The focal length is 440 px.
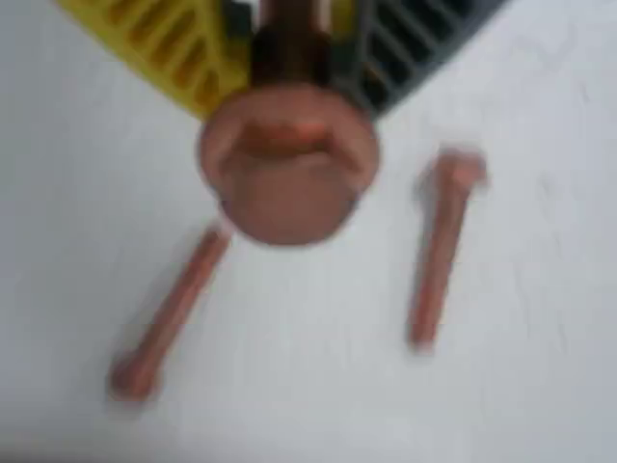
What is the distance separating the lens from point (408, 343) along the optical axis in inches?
11.04

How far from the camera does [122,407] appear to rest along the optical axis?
285 mm

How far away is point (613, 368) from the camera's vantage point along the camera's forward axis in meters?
0.264

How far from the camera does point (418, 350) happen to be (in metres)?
0.278

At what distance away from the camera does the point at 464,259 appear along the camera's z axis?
29.6cm

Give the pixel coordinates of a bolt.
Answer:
[287, 164]

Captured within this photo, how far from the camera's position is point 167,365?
29.2 cm

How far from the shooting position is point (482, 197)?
0.309 meters

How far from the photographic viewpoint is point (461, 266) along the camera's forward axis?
11.58 inches
